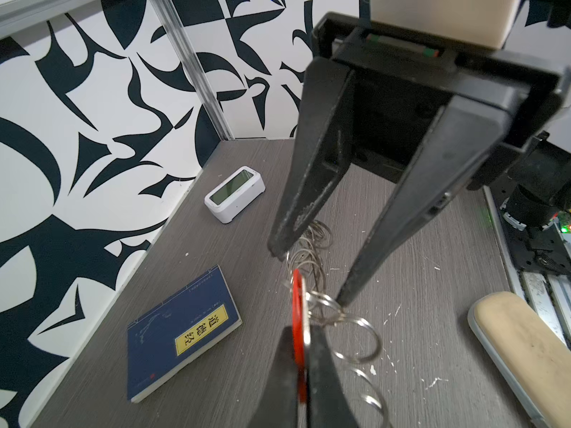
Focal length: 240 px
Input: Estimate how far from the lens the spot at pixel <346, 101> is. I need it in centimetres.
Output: ~10.3cm
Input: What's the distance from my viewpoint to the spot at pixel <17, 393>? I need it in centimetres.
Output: ~43.4cm
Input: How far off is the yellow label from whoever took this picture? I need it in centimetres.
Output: ~42.2cm
